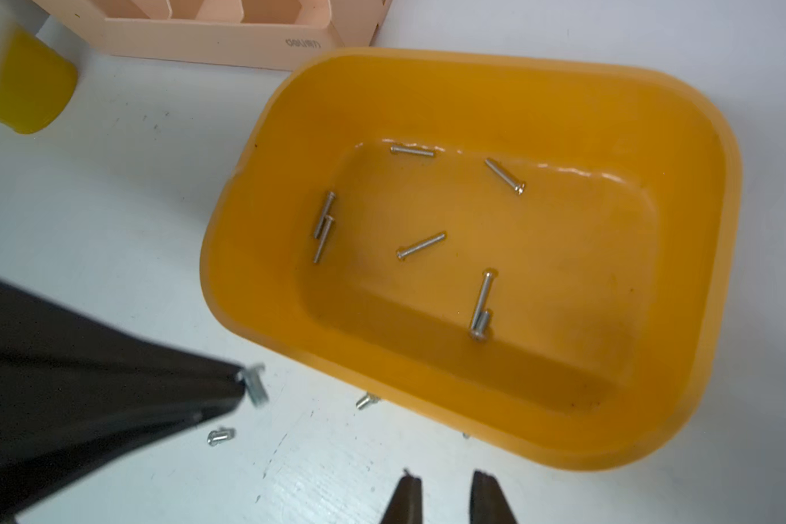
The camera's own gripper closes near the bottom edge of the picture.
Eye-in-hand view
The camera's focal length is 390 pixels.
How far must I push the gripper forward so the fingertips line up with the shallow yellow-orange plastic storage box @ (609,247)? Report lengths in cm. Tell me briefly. It's 13.8 cm.
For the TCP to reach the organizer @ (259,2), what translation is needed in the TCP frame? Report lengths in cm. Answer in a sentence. It needs 14.0 cm to the left, 13.3 cm up and 29.1 cm forward.
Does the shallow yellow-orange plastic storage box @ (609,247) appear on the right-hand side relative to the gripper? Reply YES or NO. YES
